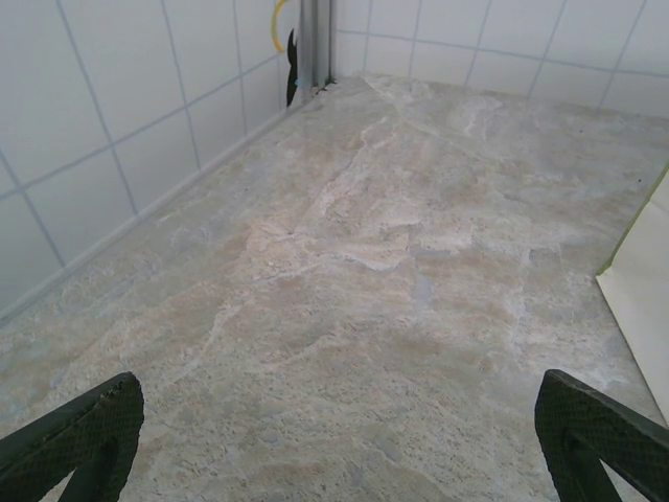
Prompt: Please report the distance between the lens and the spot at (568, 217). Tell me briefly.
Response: 276 millimetres.

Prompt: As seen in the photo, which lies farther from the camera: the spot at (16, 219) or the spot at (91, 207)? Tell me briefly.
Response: The spot at (91, 207) is farther.

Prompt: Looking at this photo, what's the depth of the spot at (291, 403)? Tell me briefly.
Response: Depth: 171 millimetres.

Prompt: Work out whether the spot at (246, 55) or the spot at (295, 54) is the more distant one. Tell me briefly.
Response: I'd go with the spot at (295, 54).

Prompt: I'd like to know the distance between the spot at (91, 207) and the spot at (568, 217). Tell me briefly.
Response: My estimate is 337 millimetres.

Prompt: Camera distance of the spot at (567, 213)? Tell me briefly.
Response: I'd estimate 280 millimetres.

